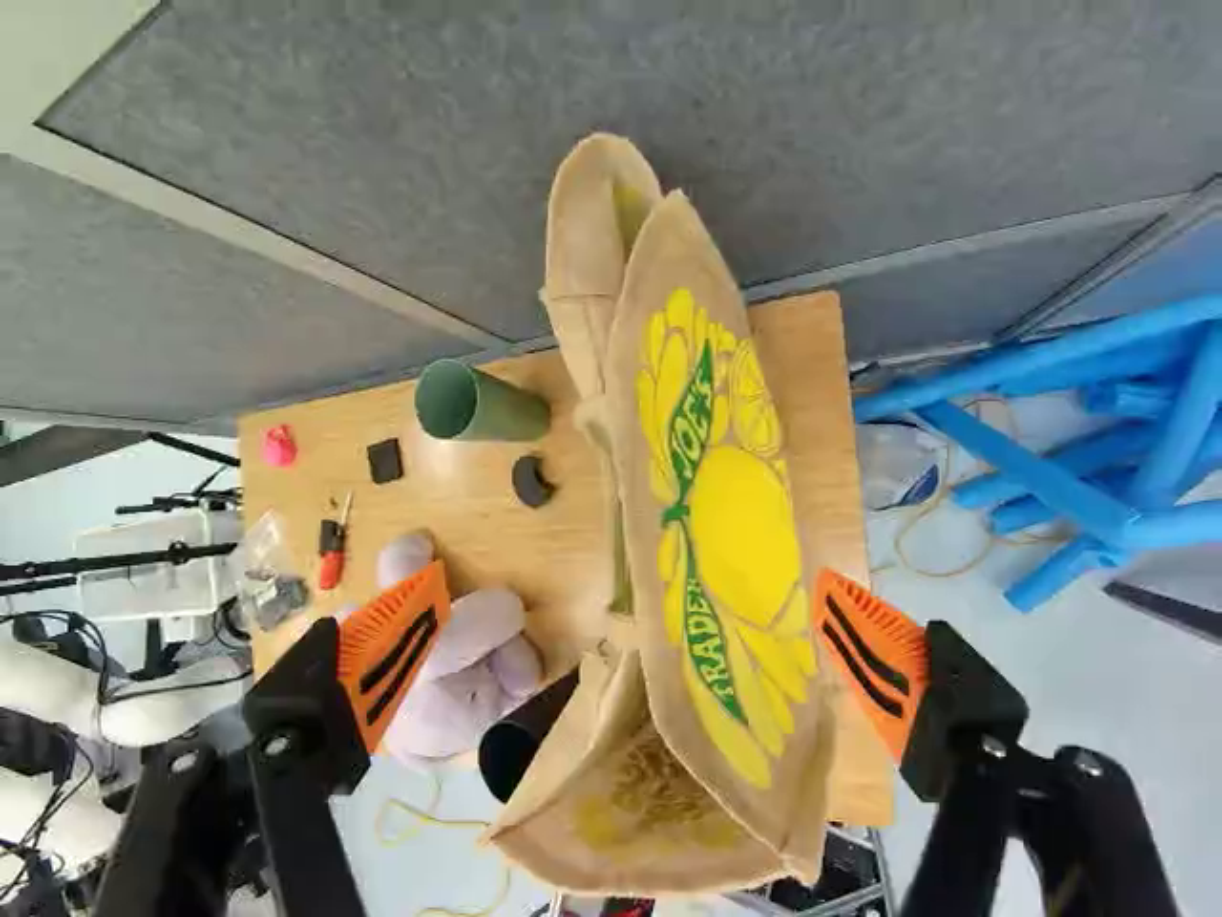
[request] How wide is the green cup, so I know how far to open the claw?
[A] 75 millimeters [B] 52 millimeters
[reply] [A]
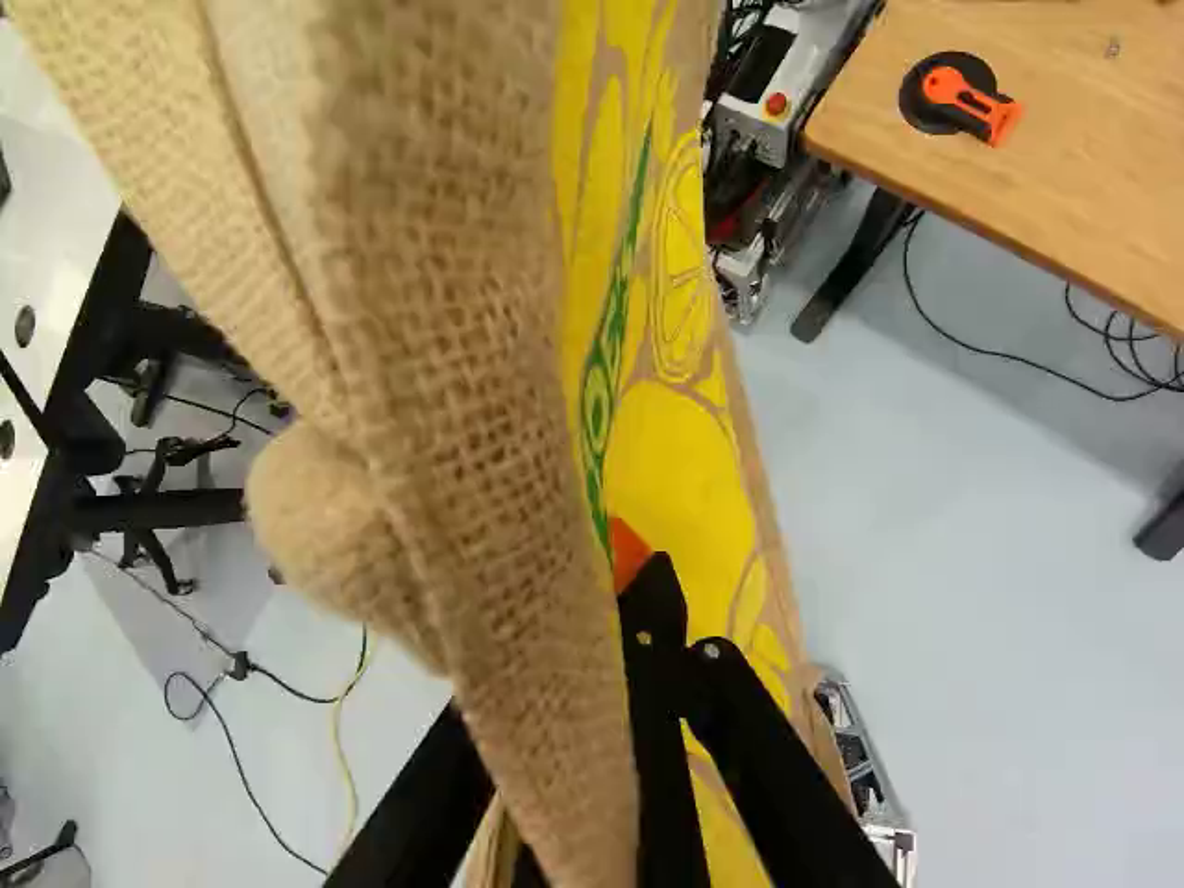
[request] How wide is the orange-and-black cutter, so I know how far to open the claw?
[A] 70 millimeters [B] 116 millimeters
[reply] [B]
